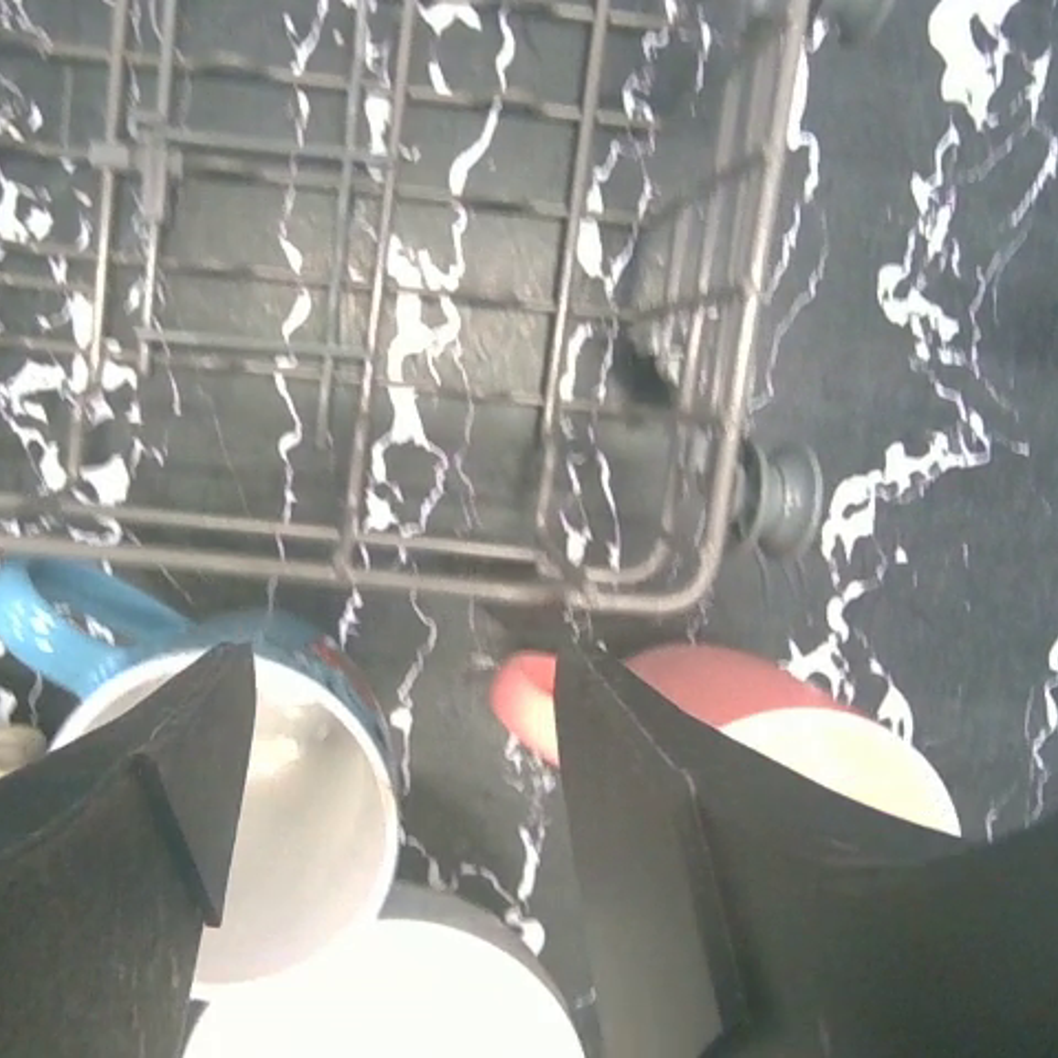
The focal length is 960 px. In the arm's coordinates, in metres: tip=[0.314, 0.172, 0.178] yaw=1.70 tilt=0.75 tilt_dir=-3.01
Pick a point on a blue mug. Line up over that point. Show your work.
Blue mug: pixel (320, 816)
Going straight down, the gripper lands at: (384, 533)
Gap right in the picture ≈ -0.016 m
Gap up in the picture ≈ -0.071 m
Picture right, in the arm's axes = (cos(yaw), sin(yaw)) = (cos(1.70), sin(1.70)) = (-0.129, 0.992)
Picture up, in the arm's axes = (-sin(yaw), cos(yaw)) = (-0.992, -0.129)
Move = gap right * picture right + gap up * picture up = -0.016 * (-0.129, 0.992) + (-0.071) * (-0.992, -0.129) = (0.072, -0.007) m
Target = tip + move = (0.314, 0.172) + (0.072, -0.007) = (0.386, 0.165) m
Distance to move = sqrt(0.072^2 + (-0.007)^2) = 0.072 m
Lined up before moving (within 0.02 m)? 0.072 >= 0.02, so no
